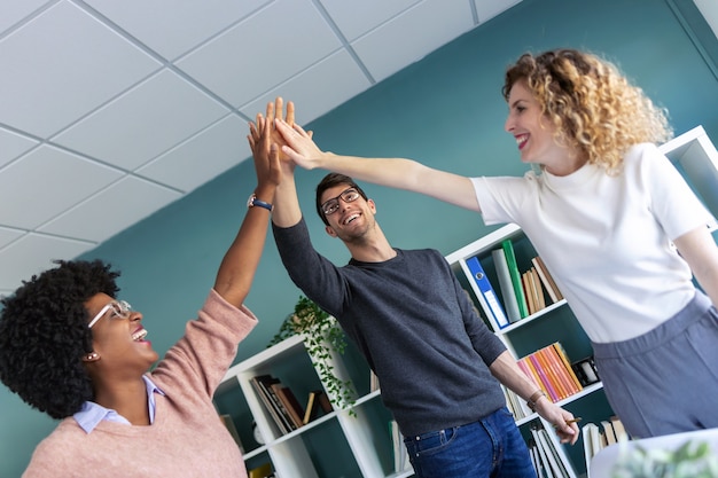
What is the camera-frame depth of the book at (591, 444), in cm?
275.0
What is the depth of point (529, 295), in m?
2.871
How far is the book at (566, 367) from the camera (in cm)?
277.3
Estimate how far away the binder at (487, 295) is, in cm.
285.0
